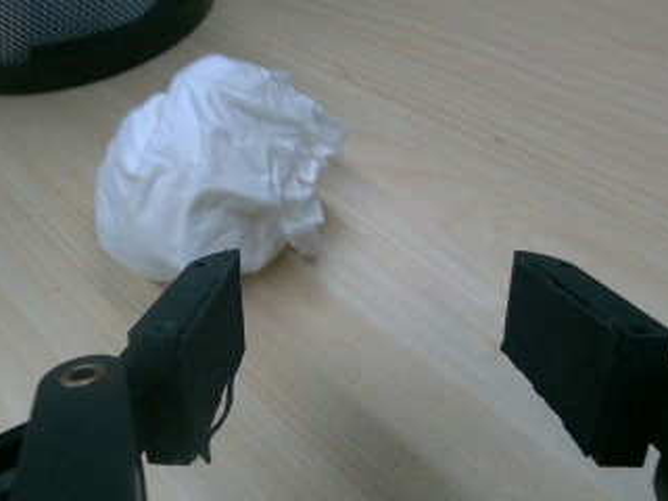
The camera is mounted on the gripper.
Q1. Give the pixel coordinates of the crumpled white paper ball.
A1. 211,165

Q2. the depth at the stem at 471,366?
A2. I can't tell, because I don't see any stem.

